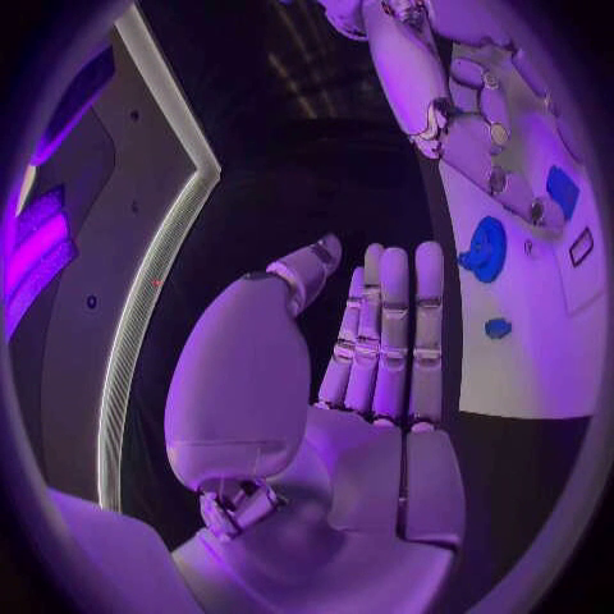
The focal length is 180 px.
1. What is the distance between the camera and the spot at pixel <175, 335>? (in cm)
85.1 centimetres
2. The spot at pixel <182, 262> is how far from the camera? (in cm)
105.6 centimetres
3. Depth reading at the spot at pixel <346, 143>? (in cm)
89.6 centimetres
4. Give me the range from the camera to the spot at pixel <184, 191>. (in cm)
112.6 centimetres
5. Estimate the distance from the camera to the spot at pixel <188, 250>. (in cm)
108.7 centimetres
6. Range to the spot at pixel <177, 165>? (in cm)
100.9 centimetres
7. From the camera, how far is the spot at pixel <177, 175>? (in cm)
103.5 centimetres
